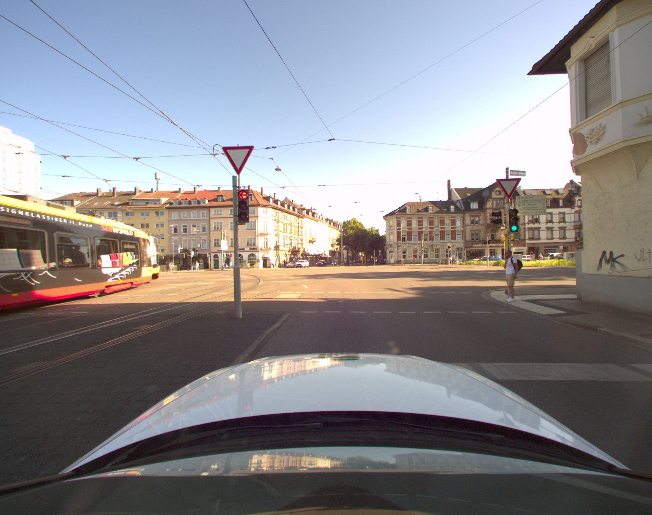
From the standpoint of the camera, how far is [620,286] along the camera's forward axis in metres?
6.22

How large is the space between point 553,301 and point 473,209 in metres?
56.2

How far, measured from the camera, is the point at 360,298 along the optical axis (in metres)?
9.11

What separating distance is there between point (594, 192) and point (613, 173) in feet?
2.31

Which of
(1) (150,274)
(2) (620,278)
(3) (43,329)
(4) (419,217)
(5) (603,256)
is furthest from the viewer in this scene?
(4) (419,217)

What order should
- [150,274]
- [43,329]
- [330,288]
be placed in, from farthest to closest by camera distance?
1. [150,274]
2. [330,288]
3. [43,329]

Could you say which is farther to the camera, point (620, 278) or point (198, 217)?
point (198, 217)

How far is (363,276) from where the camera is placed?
62.9 ft

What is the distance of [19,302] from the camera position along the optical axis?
7.47 meters

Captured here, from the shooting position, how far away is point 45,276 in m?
8.25

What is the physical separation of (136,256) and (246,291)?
694cm

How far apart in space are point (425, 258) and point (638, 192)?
2081 inches

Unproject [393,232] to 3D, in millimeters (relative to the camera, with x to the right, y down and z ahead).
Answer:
(15717, -5629, 57397)

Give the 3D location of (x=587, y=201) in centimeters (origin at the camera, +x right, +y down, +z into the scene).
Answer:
(763, -162, 709)

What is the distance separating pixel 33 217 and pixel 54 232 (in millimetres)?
816

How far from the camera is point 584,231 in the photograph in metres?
7.19

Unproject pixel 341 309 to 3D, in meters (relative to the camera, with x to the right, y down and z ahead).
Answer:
(0.48, 1.50, 7.43)

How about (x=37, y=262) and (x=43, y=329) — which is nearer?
(x=43, y=329)

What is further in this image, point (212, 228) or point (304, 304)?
point (212, 228)

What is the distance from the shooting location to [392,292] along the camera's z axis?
35.5 ft

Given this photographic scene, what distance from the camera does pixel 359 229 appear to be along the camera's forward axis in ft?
224

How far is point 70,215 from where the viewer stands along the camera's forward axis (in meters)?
9.30

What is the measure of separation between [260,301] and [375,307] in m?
3.77
